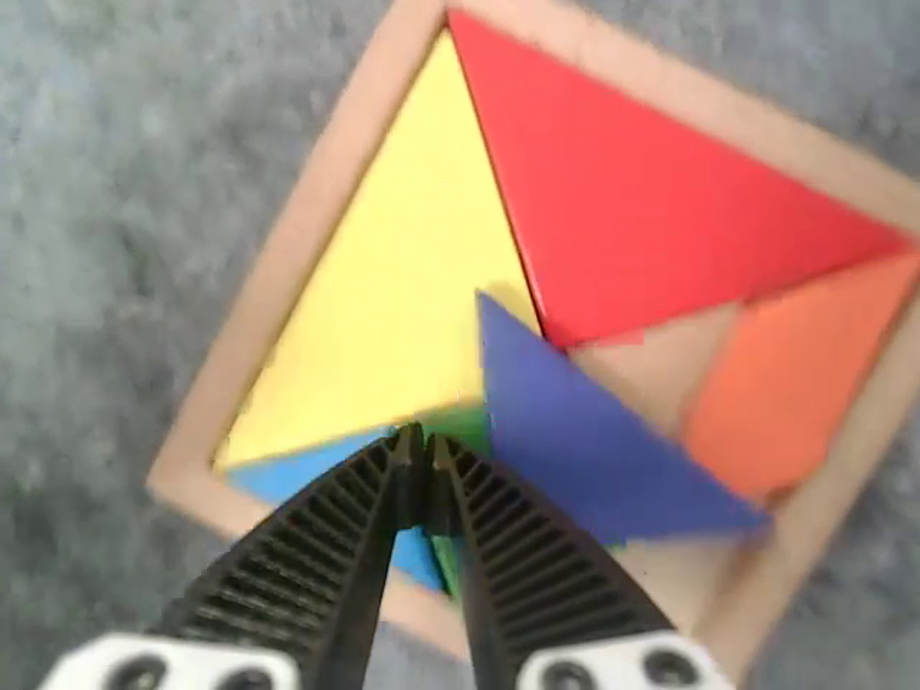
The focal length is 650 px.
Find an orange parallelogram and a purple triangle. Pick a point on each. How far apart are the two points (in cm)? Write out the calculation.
Orange parallelogram: pixel (784, 380), depth ~ 12.1 cm
Purple triangle: pixel (591, 430), depth ~ 11.9 cm
Difference in the image plane ~ 3.7 cm
Depth difference = 12.1 - 11.9 = 0.2 cm
Straight-line distance = sqrt(difference in the image plane**2 + depth difference**2) = sqrt(3.7**2 + 0.2**2) = 3.7 cm
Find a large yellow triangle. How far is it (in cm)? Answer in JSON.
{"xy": [390, 288], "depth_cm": 12.6}
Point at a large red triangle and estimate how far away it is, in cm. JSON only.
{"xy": [633, 187], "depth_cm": 12.1}
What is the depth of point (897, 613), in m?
0.130
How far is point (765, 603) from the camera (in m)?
0.125
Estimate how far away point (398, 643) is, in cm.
14.0
